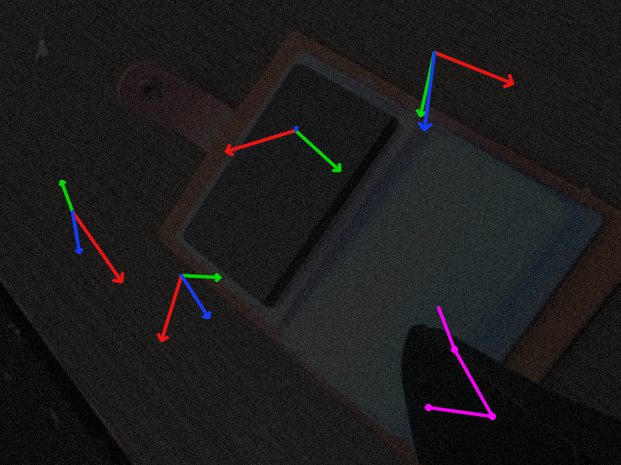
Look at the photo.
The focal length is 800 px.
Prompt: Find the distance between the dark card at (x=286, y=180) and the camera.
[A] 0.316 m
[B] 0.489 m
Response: A

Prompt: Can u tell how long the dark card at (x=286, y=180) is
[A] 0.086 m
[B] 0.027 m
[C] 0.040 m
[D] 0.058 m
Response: A

